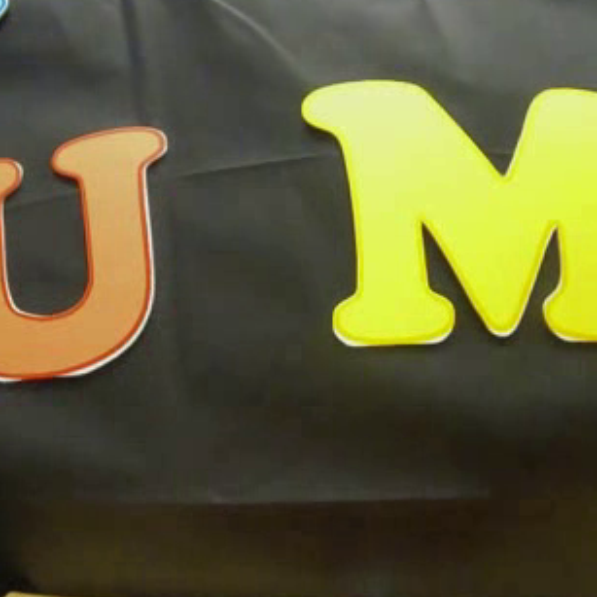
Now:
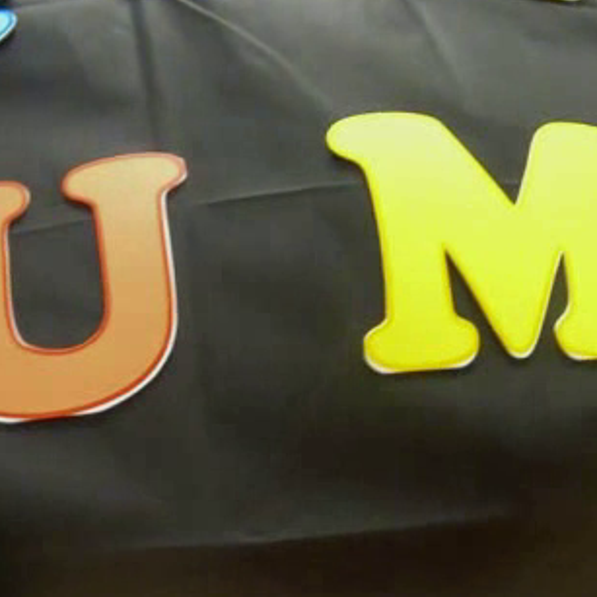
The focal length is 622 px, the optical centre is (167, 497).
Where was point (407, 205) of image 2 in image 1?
[383, 175]
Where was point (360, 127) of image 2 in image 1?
[337, 96]
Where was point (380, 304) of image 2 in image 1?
[351, 276]
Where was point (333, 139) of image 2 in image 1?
[308, 109]
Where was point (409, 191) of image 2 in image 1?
[386, 162]
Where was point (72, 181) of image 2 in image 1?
[61, 157]
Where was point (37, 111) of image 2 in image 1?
[31, 89]
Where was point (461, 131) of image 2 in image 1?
[449, 99]
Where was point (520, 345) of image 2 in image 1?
[501, 322]
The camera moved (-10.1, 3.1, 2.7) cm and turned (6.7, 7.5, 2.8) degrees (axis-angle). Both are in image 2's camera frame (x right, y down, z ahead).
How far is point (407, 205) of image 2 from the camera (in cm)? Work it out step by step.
Match in image 1: (383, 175)
Lens distortion: too large to triangulate
Depth ≈ 46.6 cm
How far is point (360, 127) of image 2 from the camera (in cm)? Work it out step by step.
Match in image 1: (337, 96)
Lens distortion: too large to triangulate
Depth ≈ 46.0 cm
